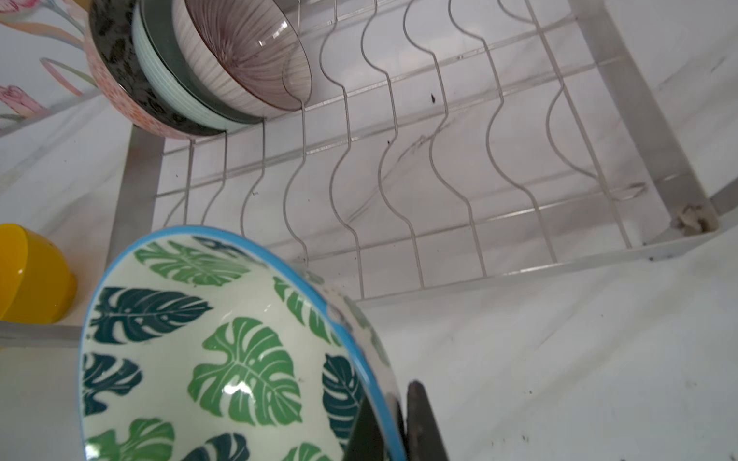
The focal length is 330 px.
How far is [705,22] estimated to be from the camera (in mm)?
217

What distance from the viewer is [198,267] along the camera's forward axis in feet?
0.386

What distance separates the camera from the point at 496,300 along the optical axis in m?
0.217

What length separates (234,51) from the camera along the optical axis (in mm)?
285

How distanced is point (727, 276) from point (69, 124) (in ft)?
2.294

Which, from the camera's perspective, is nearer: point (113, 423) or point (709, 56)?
point (113, 423)

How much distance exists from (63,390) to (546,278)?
42.7 cm

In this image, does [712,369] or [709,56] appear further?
[709,56]

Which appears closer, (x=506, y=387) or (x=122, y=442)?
(x=122, y=442)

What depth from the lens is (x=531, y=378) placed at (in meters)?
0.198

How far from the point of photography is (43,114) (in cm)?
54.9

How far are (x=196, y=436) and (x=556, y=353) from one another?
0.195 meters

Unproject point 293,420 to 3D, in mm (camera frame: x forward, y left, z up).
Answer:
(137, 30, -72)

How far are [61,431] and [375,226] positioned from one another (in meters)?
0.327

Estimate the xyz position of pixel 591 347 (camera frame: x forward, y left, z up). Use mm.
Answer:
(191, -137, -67)

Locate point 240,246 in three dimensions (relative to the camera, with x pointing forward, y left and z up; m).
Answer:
(0.083, 0.031, -0.004)

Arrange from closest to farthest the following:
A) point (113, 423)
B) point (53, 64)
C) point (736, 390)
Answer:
point (113, 423) < point (736, 390) < point (53, 64)

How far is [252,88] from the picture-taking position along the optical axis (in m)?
0.283

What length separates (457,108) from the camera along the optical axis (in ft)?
0.818

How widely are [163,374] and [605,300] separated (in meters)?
0.237

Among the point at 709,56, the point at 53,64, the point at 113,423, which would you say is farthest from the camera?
the point at 53,64

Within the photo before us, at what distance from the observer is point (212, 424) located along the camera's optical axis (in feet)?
0.463

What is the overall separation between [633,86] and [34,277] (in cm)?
47.0
